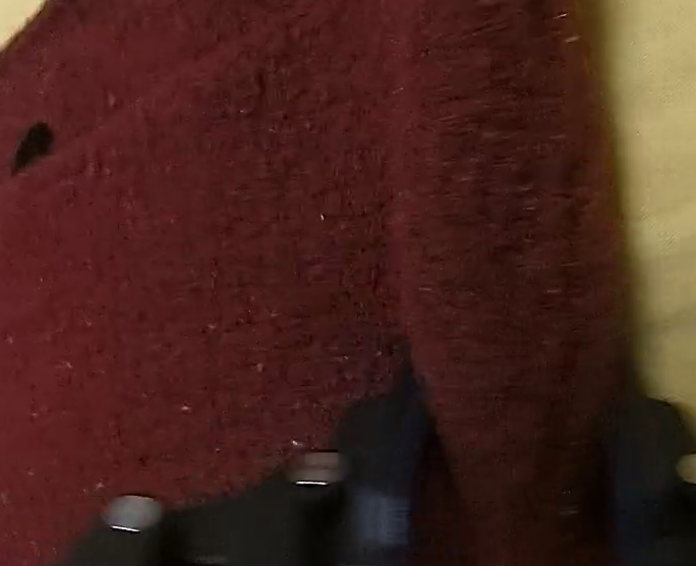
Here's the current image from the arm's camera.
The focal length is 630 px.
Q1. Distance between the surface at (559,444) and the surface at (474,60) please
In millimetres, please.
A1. 64 mm

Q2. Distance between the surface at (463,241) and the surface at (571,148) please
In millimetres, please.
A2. 24 mm

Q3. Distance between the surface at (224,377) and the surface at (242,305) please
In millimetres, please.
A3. 17 mm

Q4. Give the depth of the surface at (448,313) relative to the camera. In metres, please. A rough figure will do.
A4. 0.10 m

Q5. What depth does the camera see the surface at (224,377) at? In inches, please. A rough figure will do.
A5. 5 in

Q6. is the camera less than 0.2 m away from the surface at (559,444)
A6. yes

